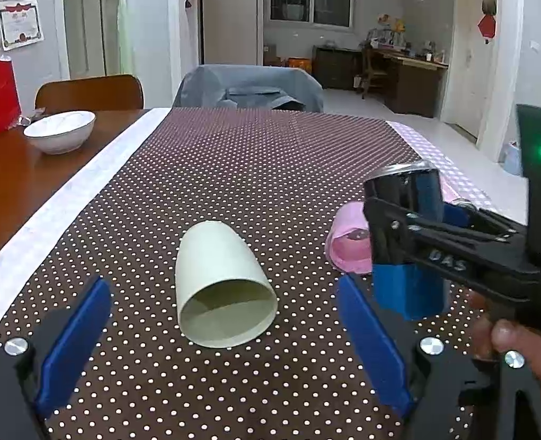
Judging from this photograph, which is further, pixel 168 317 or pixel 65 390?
pixel 168 317

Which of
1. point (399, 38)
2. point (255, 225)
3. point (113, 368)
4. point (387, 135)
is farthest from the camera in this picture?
point (399, 38)

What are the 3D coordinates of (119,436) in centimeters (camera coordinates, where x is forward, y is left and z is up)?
(17.8, 10.0, -16.0)

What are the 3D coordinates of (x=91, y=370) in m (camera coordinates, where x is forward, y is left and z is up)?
(0.220, 0.141, -0.129)

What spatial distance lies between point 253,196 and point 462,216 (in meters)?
0.303

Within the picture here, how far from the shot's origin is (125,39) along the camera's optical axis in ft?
6.332

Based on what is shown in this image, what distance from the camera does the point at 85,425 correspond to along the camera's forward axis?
0.177 m

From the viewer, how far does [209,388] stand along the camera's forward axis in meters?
0.227

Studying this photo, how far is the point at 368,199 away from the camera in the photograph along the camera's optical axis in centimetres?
23.8

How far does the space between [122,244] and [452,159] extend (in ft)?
9.842

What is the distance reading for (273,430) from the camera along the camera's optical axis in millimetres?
201

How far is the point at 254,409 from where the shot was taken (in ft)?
0.704

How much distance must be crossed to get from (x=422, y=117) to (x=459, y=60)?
91.2 centimetres

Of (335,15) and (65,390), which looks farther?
(335,15)

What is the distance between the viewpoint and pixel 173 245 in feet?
1.210

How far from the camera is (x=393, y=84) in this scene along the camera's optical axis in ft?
12.032

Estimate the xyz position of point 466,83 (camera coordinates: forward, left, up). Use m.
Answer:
(3.258, -2.503, 1.583)

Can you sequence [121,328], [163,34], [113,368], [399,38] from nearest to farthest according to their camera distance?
[113,368] < [121,328] < [163,34] < [399,38]

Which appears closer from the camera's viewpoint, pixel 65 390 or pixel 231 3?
pixel 65 390

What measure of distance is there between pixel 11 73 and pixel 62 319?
103.8 centimetres

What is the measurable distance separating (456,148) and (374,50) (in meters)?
1.951

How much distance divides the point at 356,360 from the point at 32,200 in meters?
0.496

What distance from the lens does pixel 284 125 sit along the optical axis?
2.441 feet
